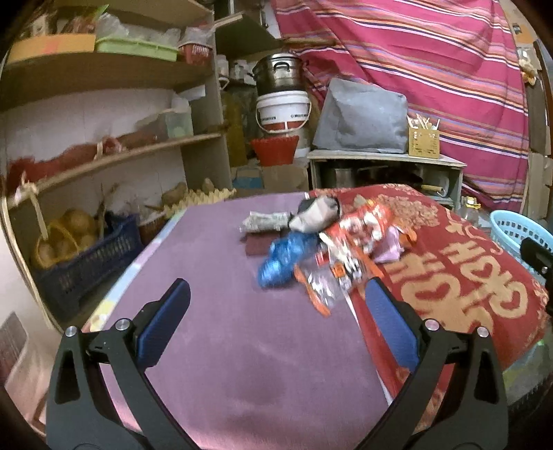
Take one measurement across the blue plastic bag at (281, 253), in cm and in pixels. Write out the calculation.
Actual size ≈ 4.0 cm
Opposite edges: (270, 244), (294, 265)
Size in pixels = sqrt((294 - 270)^2 + (265 - 244)^2) = 32 px
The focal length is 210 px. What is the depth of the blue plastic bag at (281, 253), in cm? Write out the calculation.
Distance = focal length * actual size / size in pixels = 210 * 4.0 / 32 = 26.2 cm
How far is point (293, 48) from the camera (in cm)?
105.8
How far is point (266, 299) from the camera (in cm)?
25.0
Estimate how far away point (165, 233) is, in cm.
46.6
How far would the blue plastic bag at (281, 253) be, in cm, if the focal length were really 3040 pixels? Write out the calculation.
Distance = focal length * actual size / size in pixels = 3040 * 4.0 / 32 = 380.0 cm
